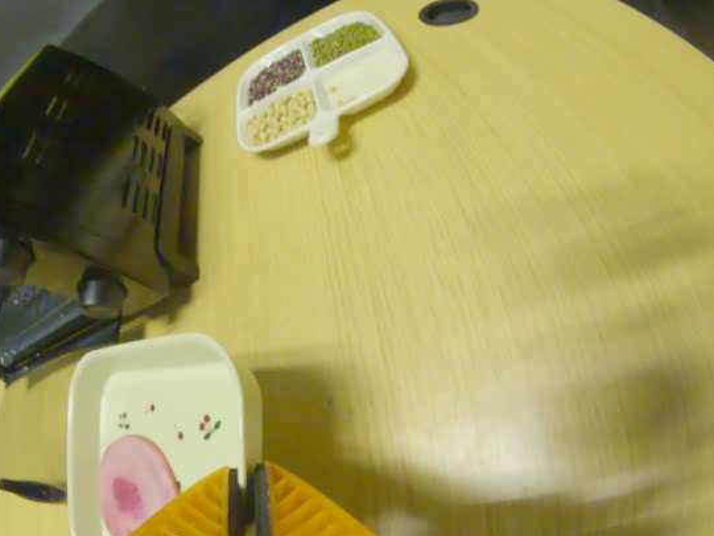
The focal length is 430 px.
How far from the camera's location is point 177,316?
28.6cm

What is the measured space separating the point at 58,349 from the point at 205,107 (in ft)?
1.080

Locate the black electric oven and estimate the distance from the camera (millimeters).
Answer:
(66, 203), 212 millimeters

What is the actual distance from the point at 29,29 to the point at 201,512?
2.223 ft

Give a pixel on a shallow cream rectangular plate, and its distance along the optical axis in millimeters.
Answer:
(165, 402), 178 millimeters

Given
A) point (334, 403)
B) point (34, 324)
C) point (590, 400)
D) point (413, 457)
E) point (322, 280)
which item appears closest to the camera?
point (590, 400)

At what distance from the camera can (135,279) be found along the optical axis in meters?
0.244

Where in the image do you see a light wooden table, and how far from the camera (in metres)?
(515, 256), 0.189 metres

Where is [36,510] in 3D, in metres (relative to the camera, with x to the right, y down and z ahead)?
(-0.326, 0.299, 0.283)

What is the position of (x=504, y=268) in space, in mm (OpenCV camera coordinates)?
(69, -1, 189)

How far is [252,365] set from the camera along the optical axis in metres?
0.234

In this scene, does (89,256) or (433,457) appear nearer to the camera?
(433,457)

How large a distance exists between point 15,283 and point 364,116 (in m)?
0.262

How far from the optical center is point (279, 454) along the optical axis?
7.76 inches

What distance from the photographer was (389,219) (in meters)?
0.233

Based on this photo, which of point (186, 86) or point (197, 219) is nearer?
point (197, 219)

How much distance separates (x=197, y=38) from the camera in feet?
1.604

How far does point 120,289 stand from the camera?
24.6 centimetres

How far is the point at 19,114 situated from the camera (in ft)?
0.668

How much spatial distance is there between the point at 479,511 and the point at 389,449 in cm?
5.4
